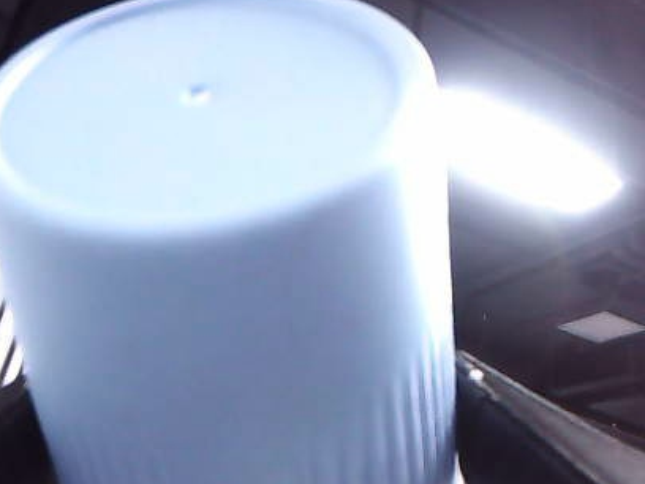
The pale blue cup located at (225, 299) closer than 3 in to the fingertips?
yes
